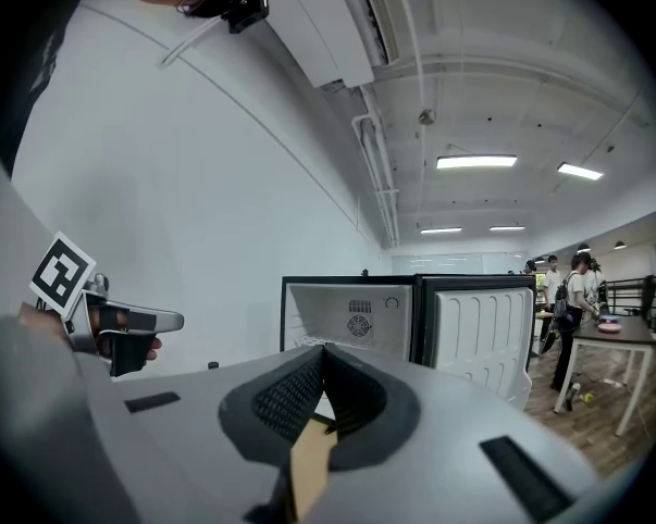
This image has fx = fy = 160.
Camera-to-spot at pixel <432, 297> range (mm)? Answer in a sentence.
Its depth is about 278 millimeters.
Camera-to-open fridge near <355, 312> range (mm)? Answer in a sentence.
Its depth is about 588 millimeters.
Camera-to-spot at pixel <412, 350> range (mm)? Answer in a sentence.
Its depth is about 290 millimeters.
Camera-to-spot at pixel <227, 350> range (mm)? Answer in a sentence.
Its depth is about 572 millimeters.
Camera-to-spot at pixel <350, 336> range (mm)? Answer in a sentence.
Its depth is about 575 millimeters.
